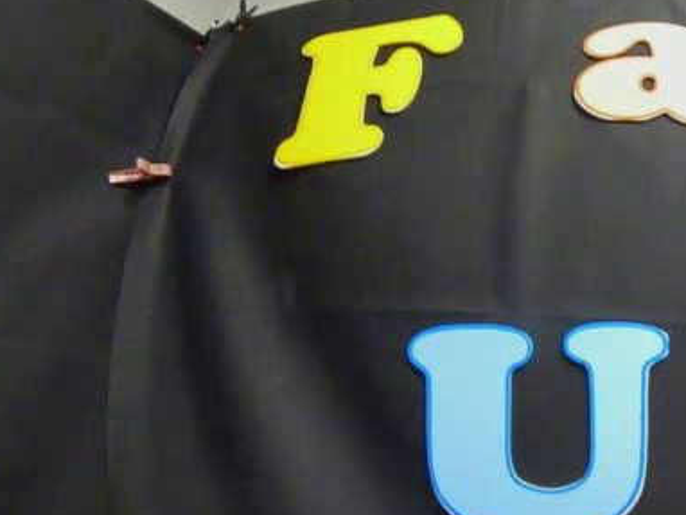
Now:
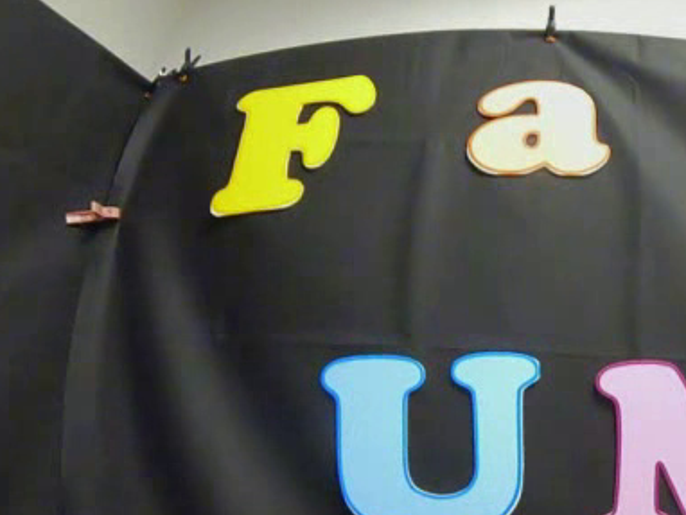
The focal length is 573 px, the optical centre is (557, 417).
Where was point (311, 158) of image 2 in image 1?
[391, 102]
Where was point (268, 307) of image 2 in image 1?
[345, 271]
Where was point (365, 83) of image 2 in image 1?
[450, 22]
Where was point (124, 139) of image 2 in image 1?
[174, 93]
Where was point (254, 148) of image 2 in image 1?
[323, 93]
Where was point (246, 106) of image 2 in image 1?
[313, 51]
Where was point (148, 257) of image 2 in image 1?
[203, 218]
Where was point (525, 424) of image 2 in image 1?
[650, 407]
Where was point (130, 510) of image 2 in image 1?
[185, 500]
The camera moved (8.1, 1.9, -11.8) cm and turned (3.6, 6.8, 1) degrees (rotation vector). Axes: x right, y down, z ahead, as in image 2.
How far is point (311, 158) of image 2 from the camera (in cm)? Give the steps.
Same point in image 1: (391, 102)
Lens distortion: too large to triangulate
Depth by eye ≈ 85.7 cm
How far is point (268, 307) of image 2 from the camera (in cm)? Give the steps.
Same point in image 1: (345, 271)
Lens distortion: too large to triangulate
Depth by eye ≈ 83.9 cm
